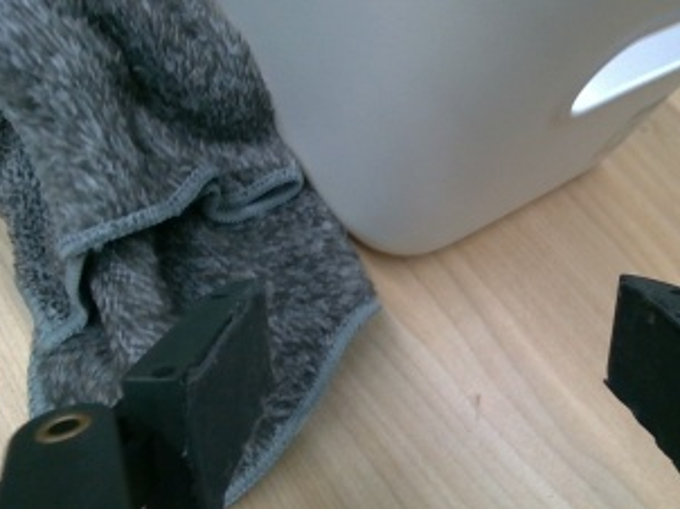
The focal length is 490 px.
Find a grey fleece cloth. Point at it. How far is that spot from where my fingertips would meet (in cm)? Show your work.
Where the fingertips would meet: pixel (438, 298), depth ~ 11.2 cm
Grey fleece cloth: pixel (100, 95), depth ~ 15.6 cm
Ahead = object depth - fingertip depth = 15.6 - 11.2 = 4.4 cm
Right of the fingertips ~ -10.5 cm
Down from the fingertips ~ -6.2 cm
Total distance = sqrt(ahead**2 + right**2 + down**2) = sqrt(4.4**2 + (-10.5)**2 + (-6.2)**2) = 13.0 cm
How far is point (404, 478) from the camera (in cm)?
17.5
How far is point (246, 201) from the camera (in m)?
0.179
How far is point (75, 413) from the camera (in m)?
0.063
